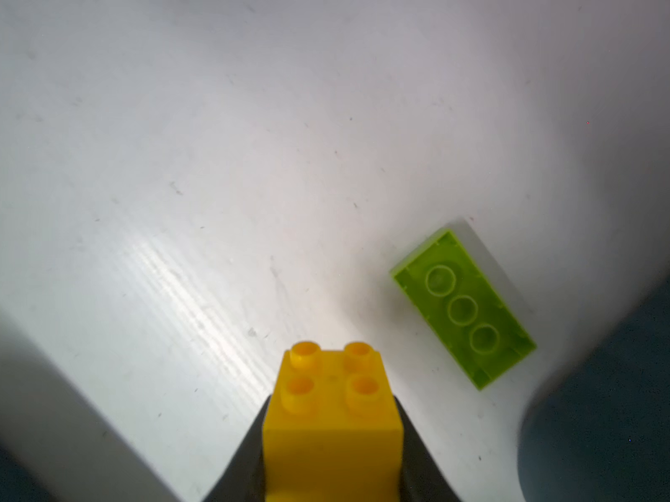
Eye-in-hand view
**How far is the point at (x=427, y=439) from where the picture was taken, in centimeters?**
14.7 centimeters

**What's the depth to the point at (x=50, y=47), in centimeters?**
12.8 centimeters

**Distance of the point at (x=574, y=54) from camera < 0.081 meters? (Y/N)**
N

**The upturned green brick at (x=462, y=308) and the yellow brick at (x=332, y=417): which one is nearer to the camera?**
The yellow brick

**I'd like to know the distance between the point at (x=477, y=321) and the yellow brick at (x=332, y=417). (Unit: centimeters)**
9.0 centimeters

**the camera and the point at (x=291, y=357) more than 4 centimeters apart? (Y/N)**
Y

